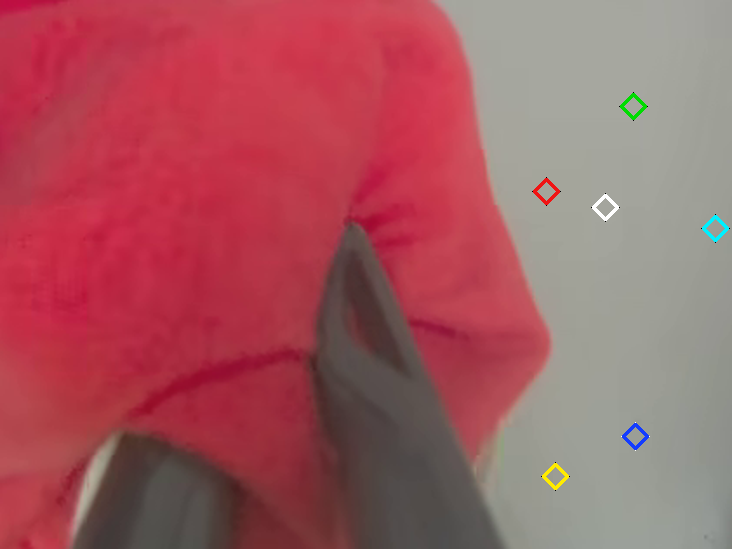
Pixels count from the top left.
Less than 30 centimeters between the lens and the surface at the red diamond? no
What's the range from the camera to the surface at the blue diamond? 53.5 centimeters
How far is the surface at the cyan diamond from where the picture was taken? 56.3 centimeters
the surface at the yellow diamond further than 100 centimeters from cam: no
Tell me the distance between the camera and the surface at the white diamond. 55.4 centimeters
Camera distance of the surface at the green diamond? 56.9 centimeters
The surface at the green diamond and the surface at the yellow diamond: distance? 24.0 centimeters
